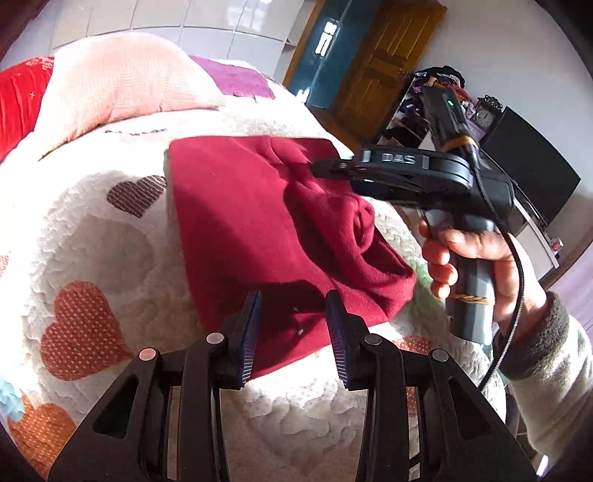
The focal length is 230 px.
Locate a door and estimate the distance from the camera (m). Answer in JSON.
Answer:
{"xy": [382, 59], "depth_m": 1.891}

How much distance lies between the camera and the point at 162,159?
0.816ft

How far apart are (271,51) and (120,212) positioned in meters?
1.998

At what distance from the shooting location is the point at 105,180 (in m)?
0.198

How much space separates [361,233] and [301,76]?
3.112 meters

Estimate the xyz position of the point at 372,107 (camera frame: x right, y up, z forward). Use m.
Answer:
(0.908, 1.549, 2.172)

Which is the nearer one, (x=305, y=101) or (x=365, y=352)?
(x=365, y=352)

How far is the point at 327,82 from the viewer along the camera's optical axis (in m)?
2.590

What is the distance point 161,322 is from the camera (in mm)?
138

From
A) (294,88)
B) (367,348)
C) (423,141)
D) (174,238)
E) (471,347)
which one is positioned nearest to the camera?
(367,348)

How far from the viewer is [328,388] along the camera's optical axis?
5.81 inches

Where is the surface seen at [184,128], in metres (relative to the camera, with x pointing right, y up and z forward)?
(-0.179, 0.190, 0.313)

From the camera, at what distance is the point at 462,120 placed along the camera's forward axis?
4.99 inches

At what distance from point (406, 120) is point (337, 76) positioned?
1535mm

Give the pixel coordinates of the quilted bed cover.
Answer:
(93, 252)

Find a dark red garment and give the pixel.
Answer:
(252, 223)

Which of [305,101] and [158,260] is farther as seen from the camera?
[305,101]

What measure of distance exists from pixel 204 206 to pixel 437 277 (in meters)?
0.200

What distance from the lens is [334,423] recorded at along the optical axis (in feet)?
0.420

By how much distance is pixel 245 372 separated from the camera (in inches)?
2.77
